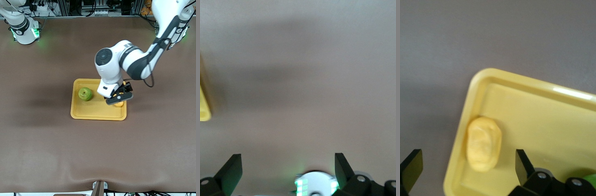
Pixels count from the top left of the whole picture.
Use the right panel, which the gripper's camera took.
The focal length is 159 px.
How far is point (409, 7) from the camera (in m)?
0.33
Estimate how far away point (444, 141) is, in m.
0.33
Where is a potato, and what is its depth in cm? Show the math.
Position in the image: (484, 143)
Endpoints: (482, 172), (485, 117)
Apparent size = sqrt((485 - 482)**2 + (172 - 117)**2) = 55 px
Actual size ~ 9.8 cm
Depth = focal length * actual size / apparent size = 159 * 9.8 / 55 = 28.3 cm
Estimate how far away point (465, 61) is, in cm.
30.8
